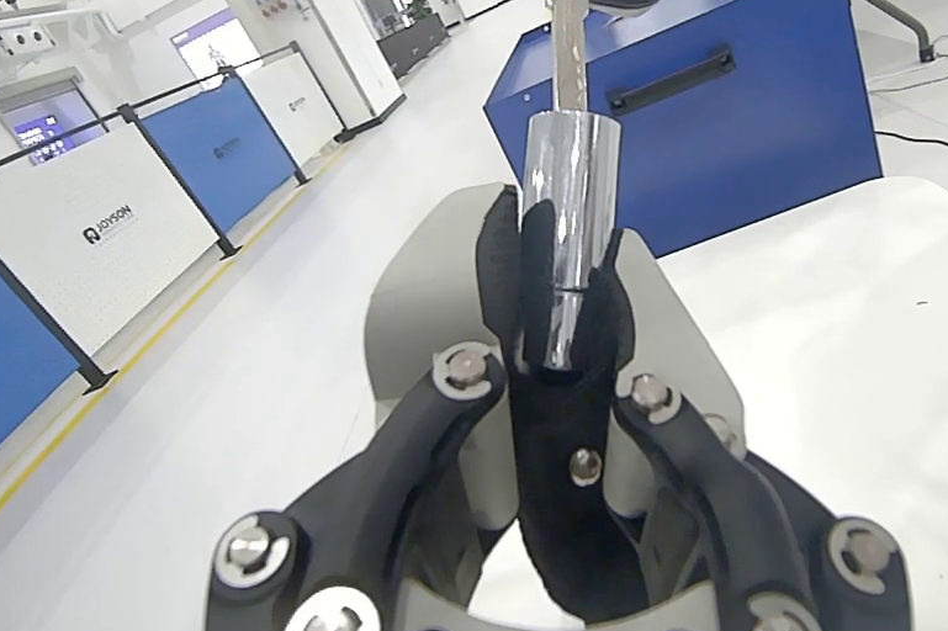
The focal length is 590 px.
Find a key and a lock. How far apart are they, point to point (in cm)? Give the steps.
Key: at (567, 49), depth: about 13.0 cm
Lock: at (573, 199), depth: about 11.4 cm
Difference in the image plane: about 3.4 cm
Depth difference = 13.0 - 11.4 = 1.6 cm
Total distance = sqrt(difference in the image plane^2 + depth difference^2) = sqrt(3.4^2 + 1.6^2) = 3.8 cm
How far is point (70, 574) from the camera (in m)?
1.641
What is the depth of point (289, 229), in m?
4.170
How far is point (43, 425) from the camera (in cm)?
282.1
